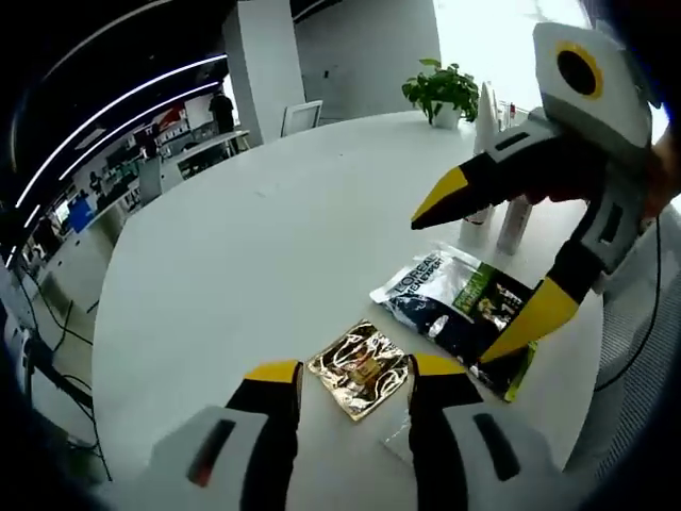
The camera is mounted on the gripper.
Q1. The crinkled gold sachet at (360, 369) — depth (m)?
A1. 0.154 m from the camera.

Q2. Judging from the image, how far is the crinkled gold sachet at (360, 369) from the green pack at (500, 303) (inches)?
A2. Straight line: 5.6 in.

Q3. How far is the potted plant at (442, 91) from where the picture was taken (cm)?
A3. About 66.8 cm from the camera.

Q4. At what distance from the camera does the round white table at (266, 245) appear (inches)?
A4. Approximately 11.4 in.

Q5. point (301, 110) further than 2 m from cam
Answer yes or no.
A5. no

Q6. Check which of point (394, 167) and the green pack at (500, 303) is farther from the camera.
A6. point (394, 167)

